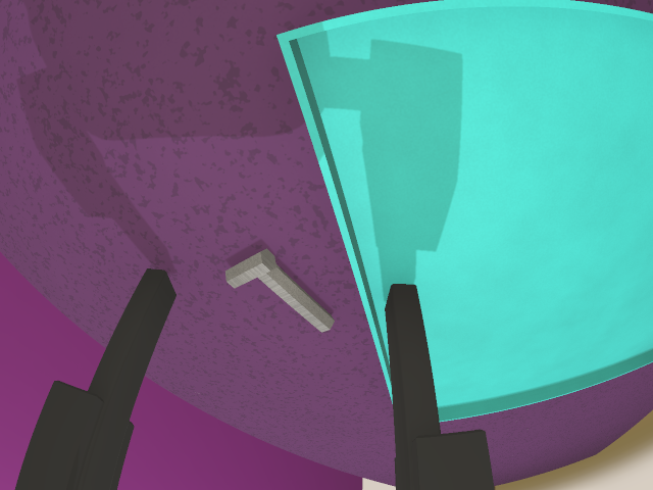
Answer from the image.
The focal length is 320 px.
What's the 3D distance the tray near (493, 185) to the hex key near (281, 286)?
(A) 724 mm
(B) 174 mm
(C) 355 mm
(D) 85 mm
D
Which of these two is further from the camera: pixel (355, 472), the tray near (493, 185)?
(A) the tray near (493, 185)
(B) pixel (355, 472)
B
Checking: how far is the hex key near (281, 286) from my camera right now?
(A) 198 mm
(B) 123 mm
B
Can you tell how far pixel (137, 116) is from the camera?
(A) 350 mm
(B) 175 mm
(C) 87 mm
C
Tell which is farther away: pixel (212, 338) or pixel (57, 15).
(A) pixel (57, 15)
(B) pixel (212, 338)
B
